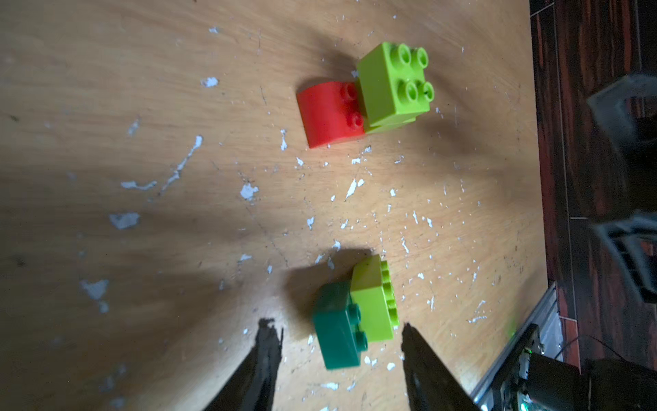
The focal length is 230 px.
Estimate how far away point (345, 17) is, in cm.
16.9
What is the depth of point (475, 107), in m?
0.307
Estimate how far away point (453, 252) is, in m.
0.257
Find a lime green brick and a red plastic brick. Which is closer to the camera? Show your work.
Lime green brick: pixel (398, 95), depth ≈ 11.2 cm
Red plastic brick: pixel (332, 117), depth ≈ 13.8 cm
Compare the depths: 11.2 < 13.8
Closer: lime green brick
